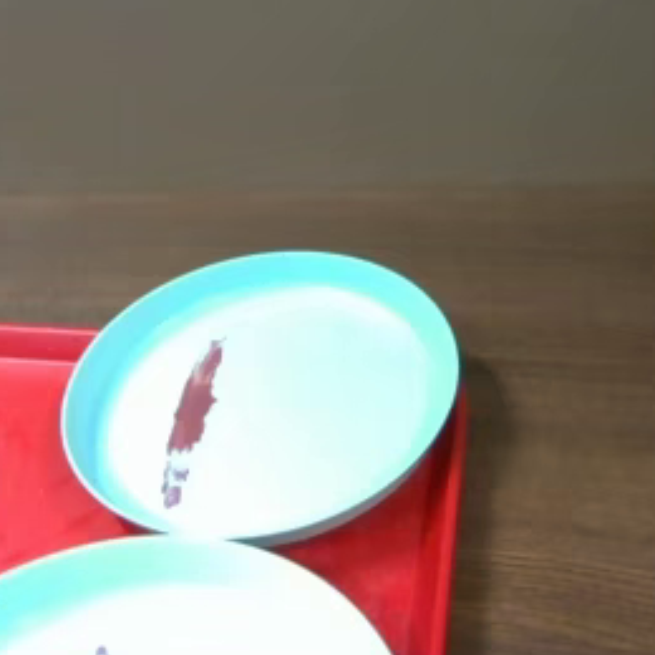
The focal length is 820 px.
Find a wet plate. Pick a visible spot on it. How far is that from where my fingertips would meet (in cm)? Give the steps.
Where the fingertips would meet: pixel (321, 514), depth ≈ 9.5 cm
Wet plate: pixel (260, 394), depth ≈ 39.9 cm
Forward = object depth - fingertip depth = 39.9 - 9.5 = 30.4 cm
Right of the fingertips ≈ -3.0 cm
Down from the fingertips ≈ 5.3 cm
Distance = sqrt(forward^2 + right^2 + down^2) = sqrt(30.4^2 + (-3.0)^2 + 5.3^2) = 31.0 cm
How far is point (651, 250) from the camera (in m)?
0.525
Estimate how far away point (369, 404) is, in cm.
38.5
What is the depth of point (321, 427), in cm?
37.7
